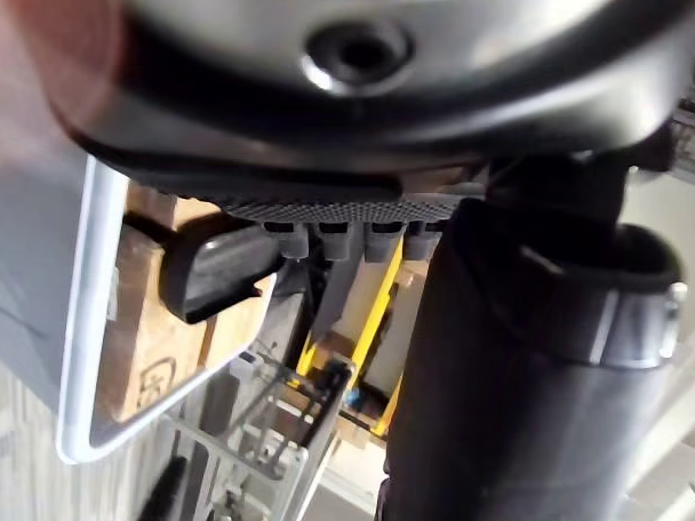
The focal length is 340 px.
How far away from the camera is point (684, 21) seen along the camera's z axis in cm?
3.9

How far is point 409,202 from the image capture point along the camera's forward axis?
78mm

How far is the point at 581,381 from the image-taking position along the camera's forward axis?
0.143 ft

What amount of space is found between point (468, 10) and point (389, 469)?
82 mm

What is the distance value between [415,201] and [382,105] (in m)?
0.030

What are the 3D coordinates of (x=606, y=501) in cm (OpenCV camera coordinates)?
(4.0, 3.7, 4.8)

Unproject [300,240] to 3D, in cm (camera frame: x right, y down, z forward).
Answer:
(-2.0, -0.8, 14.8)

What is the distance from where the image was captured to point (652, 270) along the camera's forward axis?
43mm

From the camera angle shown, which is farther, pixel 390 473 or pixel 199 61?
pixel 390 473

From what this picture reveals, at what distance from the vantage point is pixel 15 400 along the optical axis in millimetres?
921

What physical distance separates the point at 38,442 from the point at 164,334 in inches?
36.91

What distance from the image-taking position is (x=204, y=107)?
5.2 centimetres

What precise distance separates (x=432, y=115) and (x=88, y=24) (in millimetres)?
47

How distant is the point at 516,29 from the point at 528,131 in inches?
0.53

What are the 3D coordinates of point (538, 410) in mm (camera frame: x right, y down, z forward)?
(27, 21, 45)

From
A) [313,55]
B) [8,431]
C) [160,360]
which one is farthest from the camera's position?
[8,431]

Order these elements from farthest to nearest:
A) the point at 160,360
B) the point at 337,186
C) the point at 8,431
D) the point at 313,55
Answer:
1. the point at 8,431
2. the point at 160,360
3. the point at 337,186
4. the point at 313,55

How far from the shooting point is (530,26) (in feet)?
0.133

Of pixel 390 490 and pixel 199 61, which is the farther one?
pixel 390 490

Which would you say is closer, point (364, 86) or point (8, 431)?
point (364, 86)

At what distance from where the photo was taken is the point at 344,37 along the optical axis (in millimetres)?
44

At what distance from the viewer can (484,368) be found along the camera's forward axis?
4.9 centimetres

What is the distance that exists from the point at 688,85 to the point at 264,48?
59 millimetres
